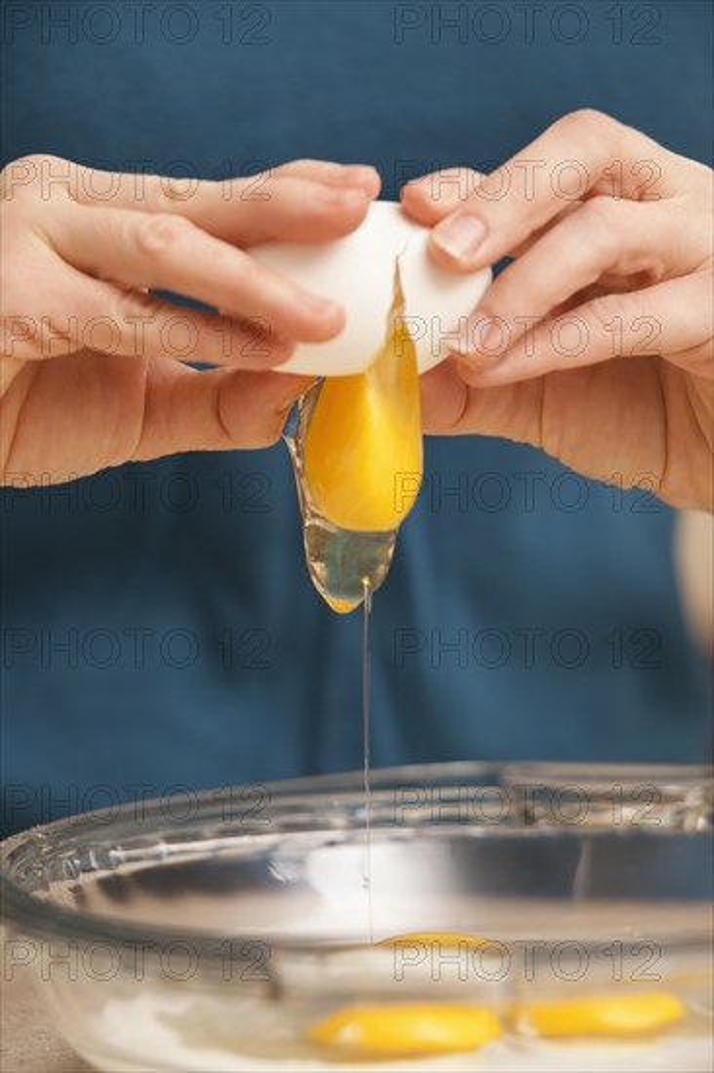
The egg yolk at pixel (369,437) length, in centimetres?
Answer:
6 centimetres
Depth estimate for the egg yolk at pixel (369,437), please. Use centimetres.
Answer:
56 centimetres
